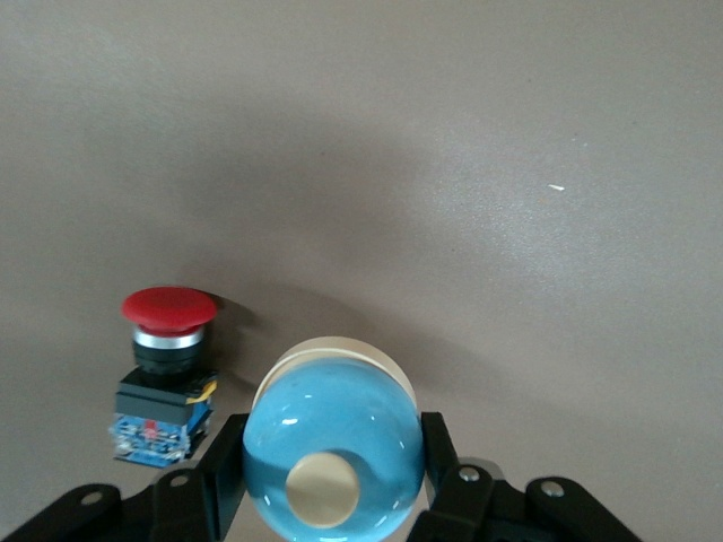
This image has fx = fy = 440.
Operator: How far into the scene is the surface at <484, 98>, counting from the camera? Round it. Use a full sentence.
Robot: Measured from the camera, the surface at <484, 98> is 7 inches away.
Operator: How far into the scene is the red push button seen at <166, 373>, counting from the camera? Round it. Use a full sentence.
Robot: Measured from the camera, the red push button seen at <166, 373> is 7 inches away.
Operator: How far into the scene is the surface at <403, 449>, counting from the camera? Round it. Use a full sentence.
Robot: Measured from the camera, the surface at <403, 449> is 5 inches away.
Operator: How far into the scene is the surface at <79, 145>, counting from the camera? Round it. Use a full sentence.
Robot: Measured from the camera, the surface at <79, 145> is 8 inches away.
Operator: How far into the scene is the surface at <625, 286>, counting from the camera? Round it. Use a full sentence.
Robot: Measured from the camera, the surface at <625, 286> is 8 inches away.
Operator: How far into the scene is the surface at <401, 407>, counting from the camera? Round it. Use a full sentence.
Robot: Measured from the camera, the surface at <401, 407> is 5 inches away.
